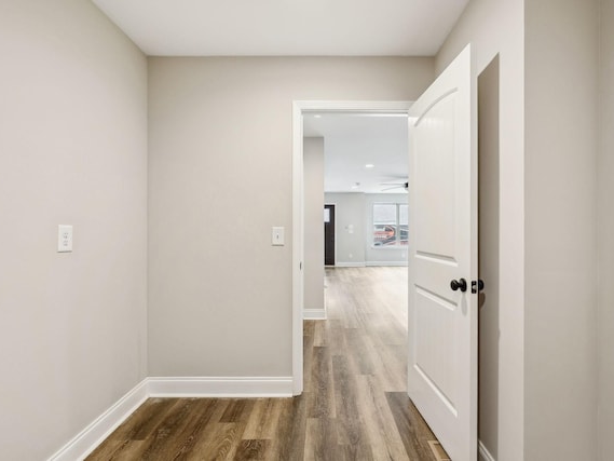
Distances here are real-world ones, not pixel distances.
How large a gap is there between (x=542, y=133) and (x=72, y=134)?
2.17 metres

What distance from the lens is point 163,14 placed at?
2.06 m

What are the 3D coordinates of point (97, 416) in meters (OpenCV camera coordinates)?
(-1.20, 1.06, 2.01)

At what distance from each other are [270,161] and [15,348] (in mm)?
1776

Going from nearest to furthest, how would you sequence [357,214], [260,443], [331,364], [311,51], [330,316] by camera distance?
[260,443] < [311,51] < [331,364] < [330,316] < [357,214]

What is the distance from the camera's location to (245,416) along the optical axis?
231 centimetres

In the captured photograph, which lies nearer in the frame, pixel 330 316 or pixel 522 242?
pixel 522 242

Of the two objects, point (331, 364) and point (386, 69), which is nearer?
point (386, 69)

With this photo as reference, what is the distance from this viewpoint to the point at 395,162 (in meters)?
6.78

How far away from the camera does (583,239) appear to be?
1.48m

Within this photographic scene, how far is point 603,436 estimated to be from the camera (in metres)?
1.44

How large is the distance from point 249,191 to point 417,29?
1.50 metres

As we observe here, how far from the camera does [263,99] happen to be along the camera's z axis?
8.47 feet

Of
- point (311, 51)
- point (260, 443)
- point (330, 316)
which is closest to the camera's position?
point (260, 443)

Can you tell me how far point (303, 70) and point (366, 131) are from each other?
218cm

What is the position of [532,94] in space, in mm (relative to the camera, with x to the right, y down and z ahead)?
(907, -548, 1469)

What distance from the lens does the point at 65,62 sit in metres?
1.74

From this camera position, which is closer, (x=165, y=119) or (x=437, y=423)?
(x=437, y=423)

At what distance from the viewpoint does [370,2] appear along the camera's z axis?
197cm

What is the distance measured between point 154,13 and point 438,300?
2.32 metres

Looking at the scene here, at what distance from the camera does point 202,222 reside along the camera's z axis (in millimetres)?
2592

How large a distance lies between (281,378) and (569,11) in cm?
257

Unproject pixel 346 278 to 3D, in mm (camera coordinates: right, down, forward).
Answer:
(1046, 1252, 9480)
